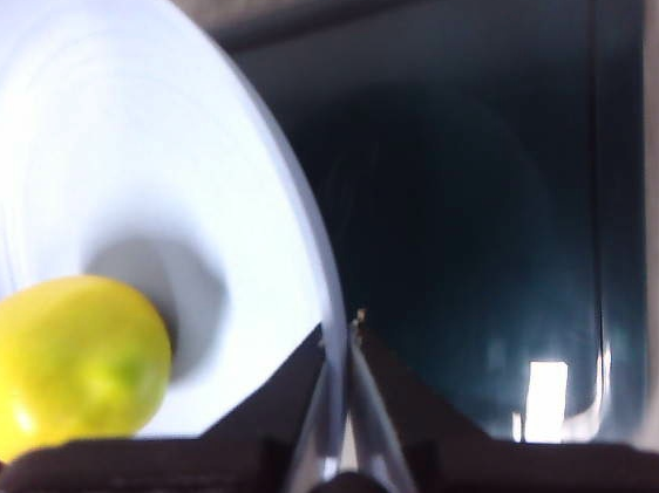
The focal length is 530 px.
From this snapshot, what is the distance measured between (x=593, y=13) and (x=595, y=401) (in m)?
0.120

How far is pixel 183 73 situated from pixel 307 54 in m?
0.092

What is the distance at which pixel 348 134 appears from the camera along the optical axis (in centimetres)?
20.8

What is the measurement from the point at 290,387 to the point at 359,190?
0.123 m

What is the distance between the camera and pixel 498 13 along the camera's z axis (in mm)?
172

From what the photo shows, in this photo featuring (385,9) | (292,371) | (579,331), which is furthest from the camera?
(385,9)

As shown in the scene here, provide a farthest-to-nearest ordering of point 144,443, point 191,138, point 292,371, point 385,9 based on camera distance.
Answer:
point 385,9, point 191,138, point 292,371, point 144,443

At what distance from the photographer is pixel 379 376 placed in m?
0.101

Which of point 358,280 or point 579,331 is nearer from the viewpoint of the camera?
point 579,331

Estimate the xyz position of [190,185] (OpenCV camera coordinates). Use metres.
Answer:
(-0.040, -0.018, 0.155)

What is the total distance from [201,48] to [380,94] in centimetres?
9.1

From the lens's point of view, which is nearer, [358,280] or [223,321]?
[223,321]

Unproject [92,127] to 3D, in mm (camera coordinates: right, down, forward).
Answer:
(-75, -38, 170)

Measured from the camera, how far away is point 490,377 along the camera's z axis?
0.187 m

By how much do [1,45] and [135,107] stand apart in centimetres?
5.1

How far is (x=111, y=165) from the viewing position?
171mm

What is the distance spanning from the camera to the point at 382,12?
0.639 ft

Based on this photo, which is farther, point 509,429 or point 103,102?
point 509,429

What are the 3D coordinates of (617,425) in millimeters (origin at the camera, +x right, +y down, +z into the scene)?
(90, 56, 166)

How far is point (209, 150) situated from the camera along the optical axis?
0.144 m

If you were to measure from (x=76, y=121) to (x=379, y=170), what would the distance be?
10.6cm

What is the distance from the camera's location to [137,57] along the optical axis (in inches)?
5.66

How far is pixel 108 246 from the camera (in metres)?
0.185
